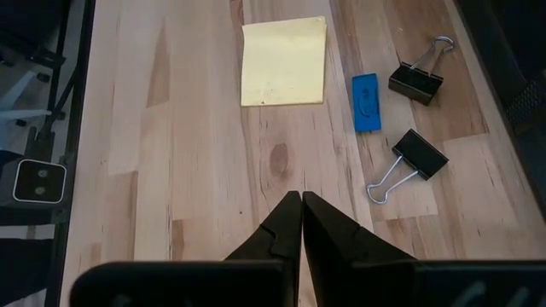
What width must the gripper clear to close on the blue block at (367,101)? (in m) Leave out the unit.
0.020
